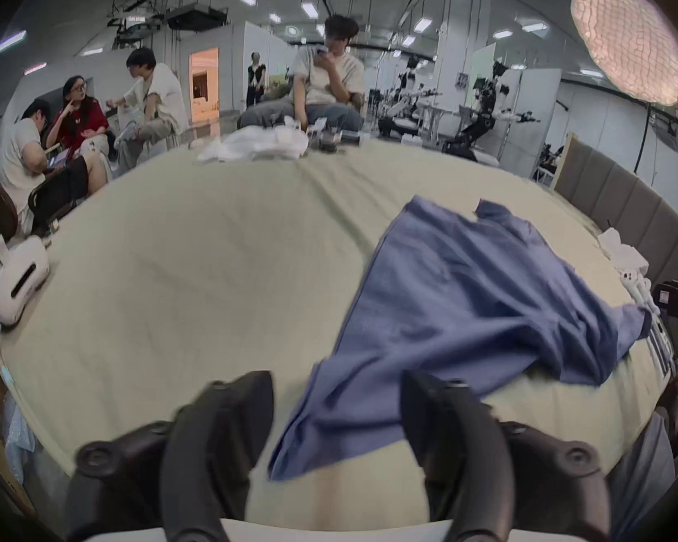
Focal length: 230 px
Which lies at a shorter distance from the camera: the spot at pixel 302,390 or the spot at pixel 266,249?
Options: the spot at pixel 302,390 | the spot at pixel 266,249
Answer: the spot at pixel 302,390
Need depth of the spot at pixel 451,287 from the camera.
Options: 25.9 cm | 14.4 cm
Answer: 25.9 cm
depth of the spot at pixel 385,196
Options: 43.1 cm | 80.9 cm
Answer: 43.1 cm
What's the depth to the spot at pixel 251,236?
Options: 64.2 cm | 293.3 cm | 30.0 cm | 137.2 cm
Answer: 30.0 cm
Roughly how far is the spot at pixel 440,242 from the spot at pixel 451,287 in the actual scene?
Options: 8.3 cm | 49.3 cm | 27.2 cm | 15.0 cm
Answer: 8.3 cm
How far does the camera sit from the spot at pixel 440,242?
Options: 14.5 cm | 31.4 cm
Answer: 31.4 cm
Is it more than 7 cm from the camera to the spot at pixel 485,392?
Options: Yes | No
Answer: Yes
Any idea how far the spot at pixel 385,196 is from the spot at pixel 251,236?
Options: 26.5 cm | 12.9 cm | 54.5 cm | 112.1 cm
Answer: 26.5 cm
